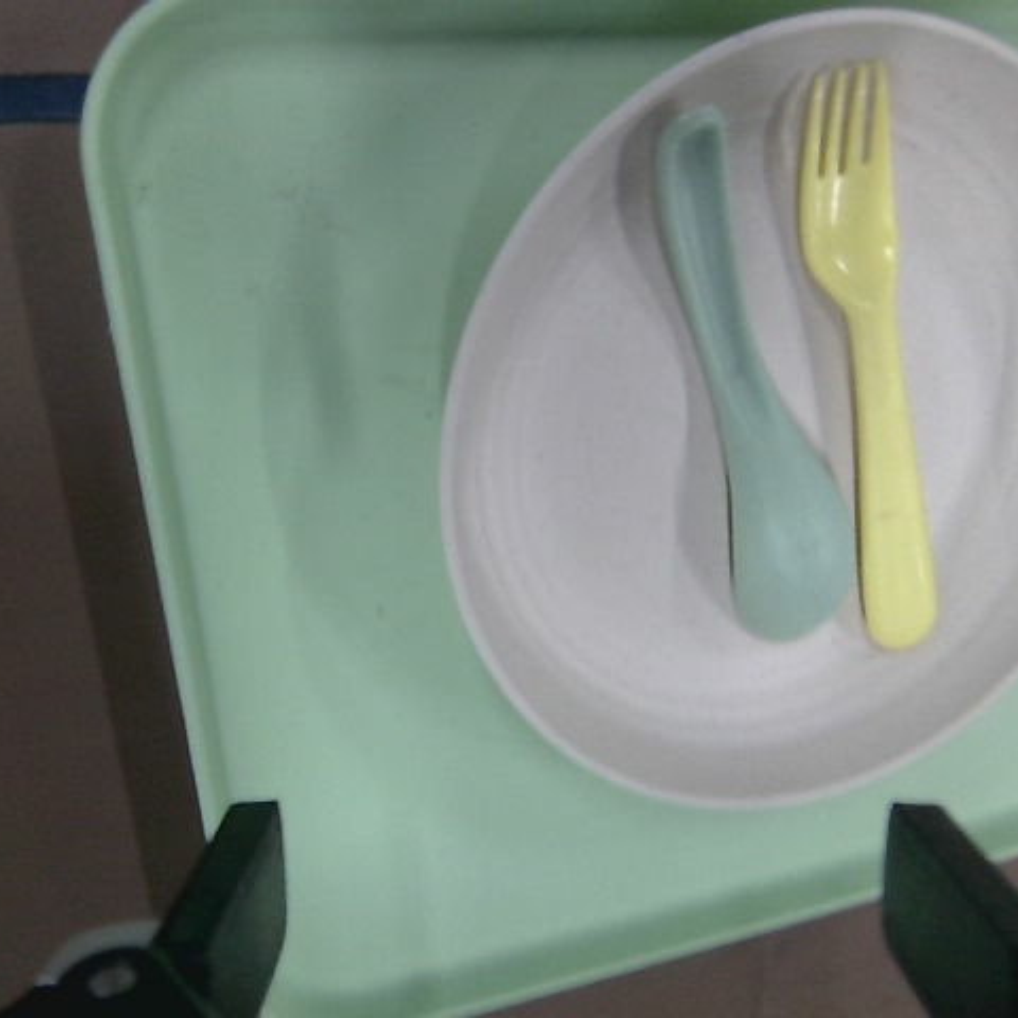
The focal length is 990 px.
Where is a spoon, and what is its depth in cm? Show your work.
Position in the image: (811, 546)
Endpoints: (704, 106), (806, 631)
Span in pixels = √((806 - 704)² + (631 - 106)²) = 535 px
Real span ≈ 14.7 cm
Depth = focal length · real span / span in pixels = 990 · 14.7 / 535 = 27.2 cm
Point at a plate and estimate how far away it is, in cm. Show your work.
Position in the image: (582, 450)
Endpoints: (585, 762), (1012, 50)
Span in pixels = √((1012 - 585)² + (762 - 50)²) = 830 px
Real span ≈ 21.1 cm
Depth = focal length · real span / span in pixels = 990 · 21.1 / 830 = 25.2 cm
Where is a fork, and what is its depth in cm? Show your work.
Position in the image: (849, 232)
Endpoints: (836, 69), (890, 648)
Span in pixels = √((890 - 836)² + (648 - 69)²) = 582 px
Real span ≈ 16.0 cm
Depth = focal length · real span / span in pixels = 990 · 16.0 / 582 = 27.2 cm
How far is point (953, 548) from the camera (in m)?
0.30
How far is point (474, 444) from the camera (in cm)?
25.7
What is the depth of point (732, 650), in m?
0.29
